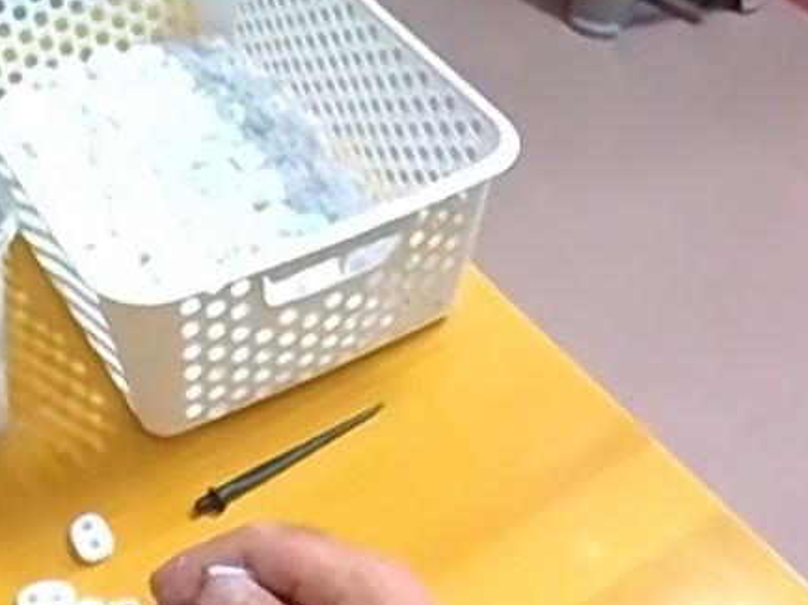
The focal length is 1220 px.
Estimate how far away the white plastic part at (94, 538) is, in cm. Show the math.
Opposite edges: (80, 515), (102, 562)
Physical span: about 2.2 cm
Apparent span = sqrt((102 - 80)^2 + (562 - 515)^2) = 52 px
Distance = focal length * physical span / apparent span = 1220 * 2.2 / 52 = 51.6 cm
